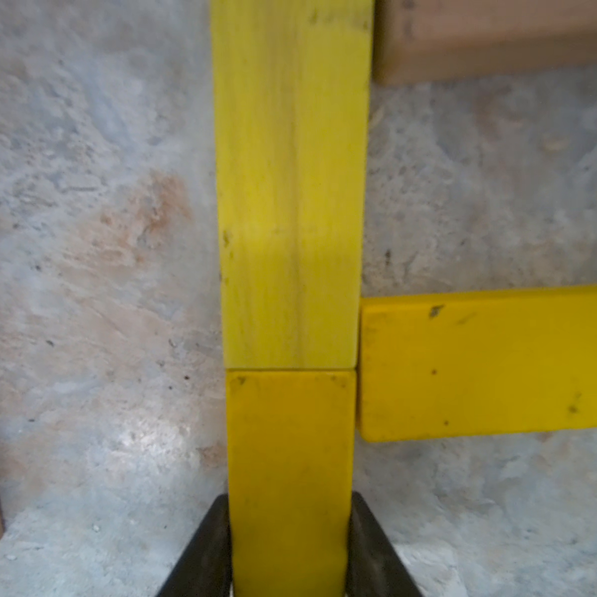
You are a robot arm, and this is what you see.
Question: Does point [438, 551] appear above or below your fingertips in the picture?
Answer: below

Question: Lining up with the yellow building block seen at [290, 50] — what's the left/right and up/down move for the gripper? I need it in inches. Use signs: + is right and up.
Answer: (0.0, 4.0)

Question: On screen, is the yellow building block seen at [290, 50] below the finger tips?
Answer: no

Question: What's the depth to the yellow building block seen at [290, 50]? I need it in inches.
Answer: 2.5

